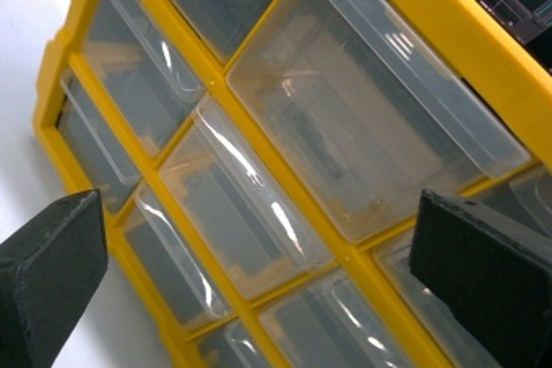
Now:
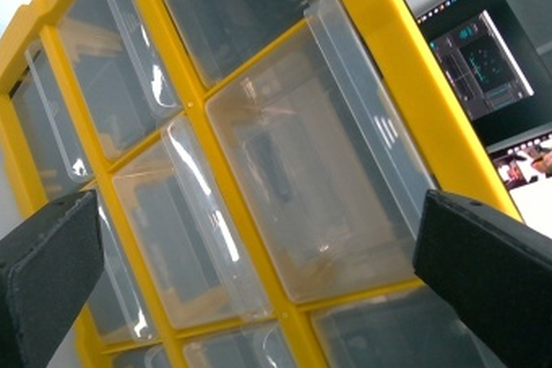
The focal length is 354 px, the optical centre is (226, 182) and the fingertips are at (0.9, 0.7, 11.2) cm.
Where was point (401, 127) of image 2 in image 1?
[416, 37]
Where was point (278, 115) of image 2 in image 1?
[301, 79]
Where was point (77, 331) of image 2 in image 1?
[159, 324]
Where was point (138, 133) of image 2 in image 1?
[172, 127]
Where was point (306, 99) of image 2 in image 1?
[324, 57]
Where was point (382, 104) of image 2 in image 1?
[391, 22]
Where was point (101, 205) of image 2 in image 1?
[153, 199]
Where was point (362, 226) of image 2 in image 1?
[412, 169]
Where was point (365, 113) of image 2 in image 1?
[375, 34]
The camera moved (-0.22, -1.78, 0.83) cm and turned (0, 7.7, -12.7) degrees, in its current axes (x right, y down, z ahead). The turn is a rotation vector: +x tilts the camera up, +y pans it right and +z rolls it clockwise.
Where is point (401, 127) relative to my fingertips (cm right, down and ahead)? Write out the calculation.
In image 1: (416, 37)
Lens distortion: small
Without the rotation = (416, 37) rotated by (0, -7.7, 12.7) degrees = (384, 84)
Parallax in y = 84 - 127 = -43 px
Pixels from centre = 84 - 182 = -98 px
Depth = (focal length · move down - pixels from centre · move ahead) / parallax = (354 · (-1.78) - (-98) · 0.83) / (-43) = (-630.12 - (-81.34)) / (-43) = -548.78 / (-43) = 12.8 cm
Right of the camera = (x - centre x) · depth / focal length = (401 - 226) · 12.8 / 354 = 6.3 cm
Down from the camera = (y - centre y) · depth / focal length = (127 - 182) · 12.8 / 354 = -2.0 cm
Offset = (right, down, depth) - fingertips = (6.3, -2.0, 12.8) - (0.9, 0.7, 11.2) = (5.4, -2.7, 1.6) cm
Between the fingers? no
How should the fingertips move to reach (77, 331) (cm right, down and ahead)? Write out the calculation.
In image 1: (159, 324)
Lens distortion: small
Without the rotation = (159, 324) rotated by (0, -7.7, 12.7) degrees = (77, 306)
Parallax in y = 306 - 331 = -25 px
Pixels from centre = 306 - 182 = 124 px
Depth = (focal length · move down - pixels from centre · move ahead) / parallax = (354 · (-1.78) - 124 · 0.83) / (-25) = (-630.12 - 102.92) / (-25) = -733.04 / (-25) = 29.3 cm
Right of the camera = (x - centre x) · depth / focal length = (77 - 226) · 29.3 / 354 = -12.3 cm
Down from the camera = (y - centre y) · depth / focal length = (331 - 182) · 29.3 / 354 = 12.3 cm
Offset = (right, down, depth) - fingertips = (-12.3, 12.3, 29.3) - (0.9, 0.7, 11.2) = (-13.2, 11.6, 18.1) cm
Between the fingers? no
